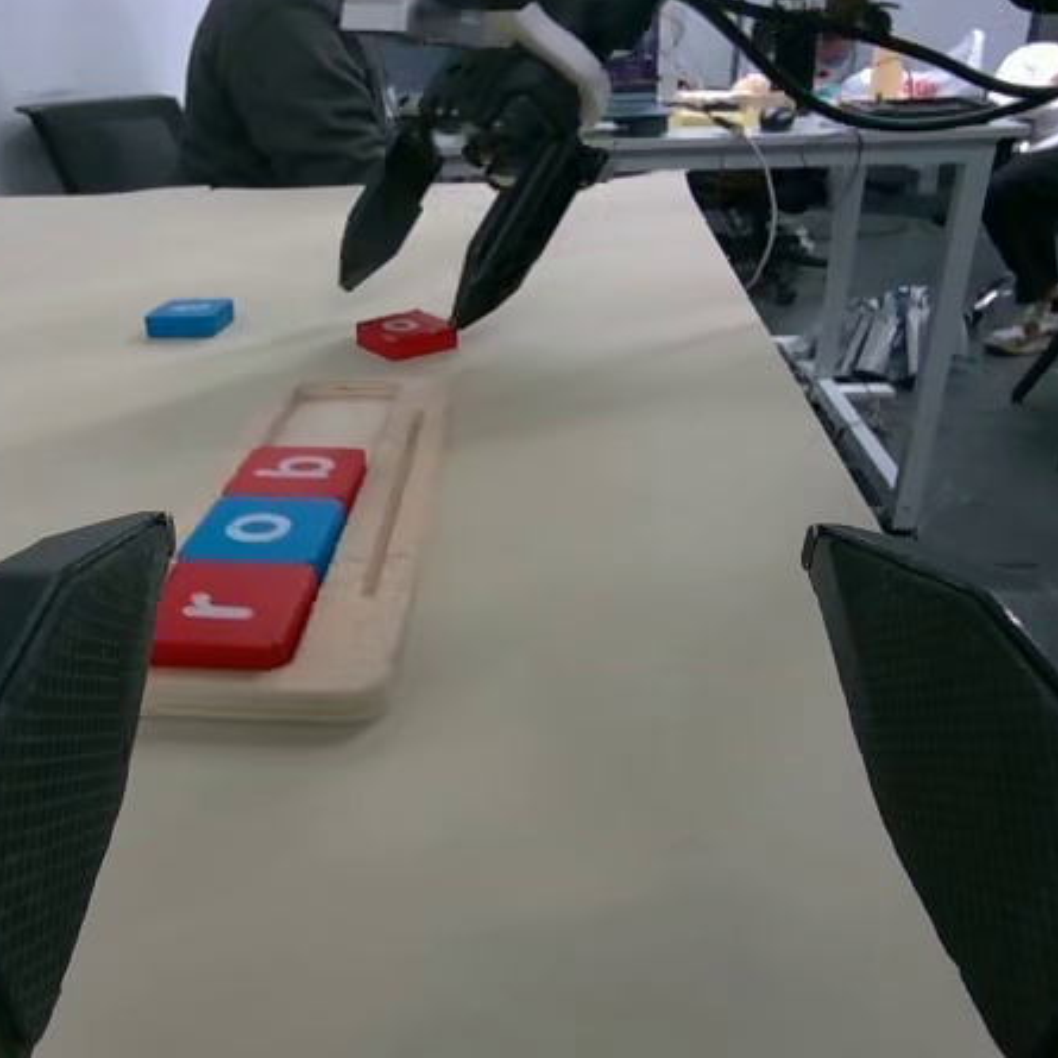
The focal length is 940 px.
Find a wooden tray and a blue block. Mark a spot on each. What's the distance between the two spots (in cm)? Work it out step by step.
Wooden tray: pixel (341, 671), depth ~ 16.6 cm
Blue block: pixel (246, 529), depth ~ 20.6 cm
Offset across the image ~ 3.4 cm
Depth offset = 20.6 - 16.6 = 4.0 cm
Distance = sqrt(offset across the image**2 + depth offset**2) = sqrt(3.4**2 + 4.0**2) = 5.2 cm
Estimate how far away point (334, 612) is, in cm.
18.3
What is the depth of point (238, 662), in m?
0.167
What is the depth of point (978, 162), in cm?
129.3
